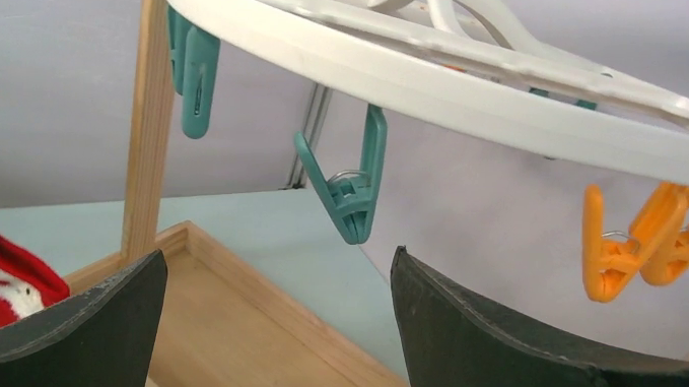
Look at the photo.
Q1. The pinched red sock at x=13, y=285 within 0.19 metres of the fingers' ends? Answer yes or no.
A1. Yes.

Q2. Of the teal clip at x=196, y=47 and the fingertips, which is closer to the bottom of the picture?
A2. The fingertips.

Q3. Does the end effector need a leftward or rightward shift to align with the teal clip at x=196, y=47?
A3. Left.

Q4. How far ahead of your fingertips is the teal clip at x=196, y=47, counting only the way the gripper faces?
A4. 11.5 centimetres.

